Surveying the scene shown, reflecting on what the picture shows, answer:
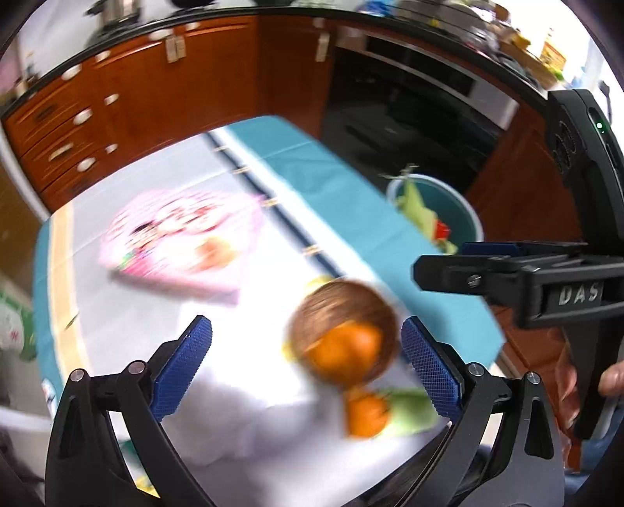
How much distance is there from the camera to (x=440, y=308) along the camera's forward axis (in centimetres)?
26.3

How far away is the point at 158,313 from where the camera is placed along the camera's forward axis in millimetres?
223

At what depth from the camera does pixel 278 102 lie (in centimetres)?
99.8

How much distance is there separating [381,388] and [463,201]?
477mm

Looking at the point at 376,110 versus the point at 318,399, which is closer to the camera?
the point at 318,399

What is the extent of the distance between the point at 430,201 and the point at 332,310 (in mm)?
441

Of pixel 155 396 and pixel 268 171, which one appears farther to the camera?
pixel 268 171

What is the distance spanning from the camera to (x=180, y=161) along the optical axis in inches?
14.25

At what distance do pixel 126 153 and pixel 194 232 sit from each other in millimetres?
1053

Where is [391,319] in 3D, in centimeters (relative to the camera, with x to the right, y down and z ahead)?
(8.4, 6.3, 21.5)

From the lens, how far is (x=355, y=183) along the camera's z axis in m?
0.368

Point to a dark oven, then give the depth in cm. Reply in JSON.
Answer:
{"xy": [409, 109], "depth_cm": 55.2}

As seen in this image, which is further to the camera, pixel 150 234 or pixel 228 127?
pixel 228 127

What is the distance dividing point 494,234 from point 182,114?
134.2cm

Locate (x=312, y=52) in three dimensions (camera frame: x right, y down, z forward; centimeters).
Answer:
(2.8, -75.7, 66.3)

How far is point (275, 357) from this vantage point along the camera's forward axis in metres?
0.216

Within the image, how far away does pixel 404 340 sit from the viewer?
0.353 ft

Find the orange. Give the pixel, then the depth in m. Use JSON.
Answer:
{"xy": [366, 413], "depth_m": 0.172}

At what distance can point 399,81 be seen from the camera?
518 mm

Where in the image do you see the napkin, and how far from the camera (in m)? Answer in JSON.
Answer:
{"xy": [409, 409], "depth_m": 0.191}

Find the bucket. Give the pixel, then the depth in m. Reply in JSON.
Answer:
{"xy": [460, 210], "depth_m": 0.480}
